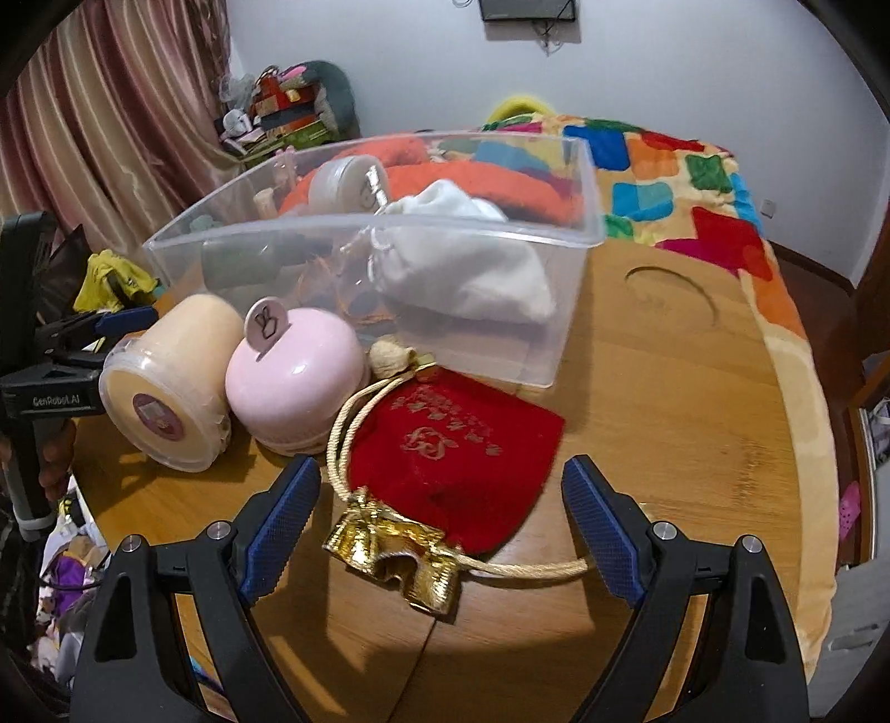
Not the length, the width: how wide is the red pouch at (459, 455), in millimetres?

Around 67mm across.

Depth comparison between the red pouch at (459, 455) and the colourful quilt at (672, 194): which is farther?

The colourful quilt is the more distant one.

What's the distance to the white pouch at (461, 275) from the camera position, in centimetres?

That's 11.0cm.

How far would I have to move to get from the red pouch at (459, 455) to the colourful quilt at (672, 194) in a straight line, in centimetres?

Estimated: 64.0cm.

